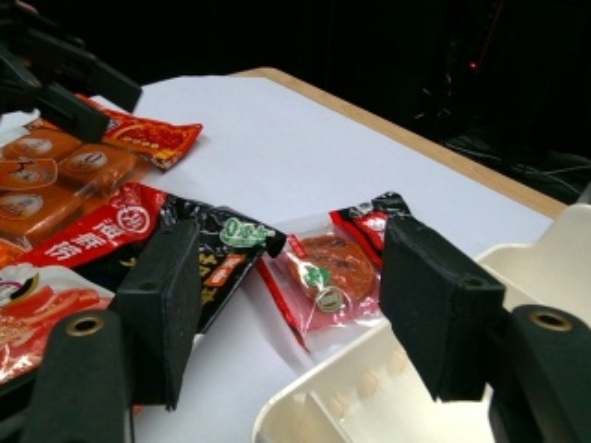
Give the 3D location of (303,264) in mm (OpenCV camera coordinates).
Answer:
(5, 31, 287)

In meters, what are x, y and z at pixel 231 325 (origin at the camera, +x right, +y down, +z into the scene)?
(-0.043, 0.069, 0.264)

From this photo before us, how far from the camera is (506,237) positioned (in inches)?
14.53

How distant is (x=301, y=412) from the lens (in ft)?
0.59

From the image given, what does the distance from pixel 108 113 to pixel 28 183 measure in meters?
0.18

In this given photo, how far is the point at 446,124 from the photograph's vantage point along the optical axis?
1.97 meters

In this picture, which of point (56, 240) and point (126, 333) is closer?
point (126, 333)

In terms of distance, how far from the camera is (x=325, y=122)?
515 millimetres

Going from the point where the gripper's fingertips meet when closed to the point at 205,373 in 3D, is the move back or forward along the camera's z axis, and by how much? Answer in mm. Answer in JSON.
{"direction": "forward", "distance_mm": 123}

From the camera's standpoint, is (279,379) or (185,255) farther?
(279,379)

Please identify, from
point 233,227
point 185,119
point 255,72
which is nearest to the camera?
point 233,227

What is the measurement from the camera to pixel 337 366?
19.8 cm

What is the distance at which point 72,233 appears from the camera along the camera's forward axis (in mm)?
275

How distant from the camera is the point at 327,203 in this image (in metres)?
0.38

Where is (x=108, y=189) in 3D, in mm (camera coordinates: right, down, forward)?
(-169, -29, 347)

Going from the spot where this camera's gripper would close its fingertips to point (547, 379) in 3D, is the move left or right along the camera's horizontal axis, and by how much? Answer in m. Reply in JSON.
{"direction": "right", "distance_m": 0.035}

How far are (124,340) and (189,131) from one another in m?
0.41

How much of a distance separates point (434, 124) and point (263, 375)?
1865 mm

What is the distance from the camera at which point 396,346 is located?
236 millimetres

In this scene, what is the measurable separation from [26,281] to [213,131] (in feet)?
0.94

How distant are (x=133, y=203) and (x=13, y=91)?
4.68 inches

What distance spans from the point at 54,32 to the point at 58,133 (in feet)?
0.47

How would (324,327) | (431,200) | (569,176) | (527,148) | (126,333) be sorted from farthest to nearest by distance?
1. (527,148)
2. (569,176)
3. (431,200)
4. (324,327)
5. (126,333)

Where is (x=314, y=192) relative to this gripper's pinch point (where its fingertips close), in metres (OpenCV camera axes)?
(0.020, -0.034, 0.280)

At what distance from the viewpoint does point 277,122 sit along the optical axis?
1.654 feet

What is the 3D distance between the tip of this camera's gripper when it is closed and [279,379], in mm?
154

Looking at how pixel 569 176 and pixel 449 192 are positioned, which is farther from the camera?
pixel 569 176
